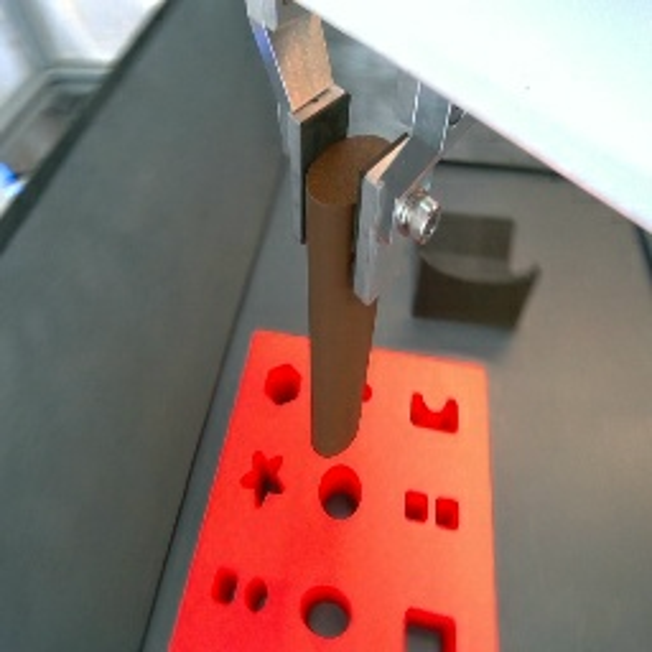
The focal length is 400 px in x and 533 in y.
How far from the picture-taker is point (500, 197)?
1.827 ft

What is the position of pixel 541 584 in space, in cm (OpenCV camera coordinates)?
(18.9, 16.3, 33.4)

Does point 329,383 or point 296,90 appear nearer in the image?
point 296,90

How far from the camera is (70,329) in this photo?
34.2 cm

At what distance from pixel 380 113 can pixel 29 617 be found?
0.590 m

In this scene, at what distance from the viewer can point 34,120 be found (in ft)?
2.689

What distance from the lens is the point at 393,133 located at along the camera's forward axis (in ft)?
1.963

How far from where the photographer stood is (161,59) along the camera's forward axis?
1.586 feet

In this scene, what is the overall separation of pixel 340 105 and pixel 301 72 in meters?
0.018

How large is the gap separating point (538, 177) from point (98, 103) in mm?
573

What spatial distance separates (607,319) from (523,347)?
0.106 meters

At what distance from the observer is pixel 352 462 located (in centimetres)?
34.2

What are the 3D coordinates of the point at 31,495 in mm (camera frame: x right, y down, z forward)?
(-216, 94, 297)

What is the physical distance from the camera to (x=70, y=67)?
0.849 m

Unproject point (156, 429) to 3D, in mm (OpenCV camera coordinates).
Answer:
(-154, 72, 377)

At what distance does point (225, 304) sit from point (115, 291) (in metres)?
0.123

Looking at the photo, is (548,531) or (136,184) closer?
(548,531)

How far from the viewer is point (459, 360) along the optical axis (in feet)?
1.446

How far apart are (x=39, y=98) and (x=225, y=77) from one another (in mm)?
538

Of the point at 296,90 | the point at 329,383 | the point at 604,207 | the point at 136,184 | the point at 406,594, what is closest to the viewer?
the point at 296,90

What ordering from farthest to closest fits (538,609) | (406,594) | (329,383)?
(538,609) → (406,594) → (329,383)

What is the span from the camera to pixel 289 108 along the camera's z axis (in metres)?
0.127

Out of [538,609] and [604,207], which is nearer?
[538,609]
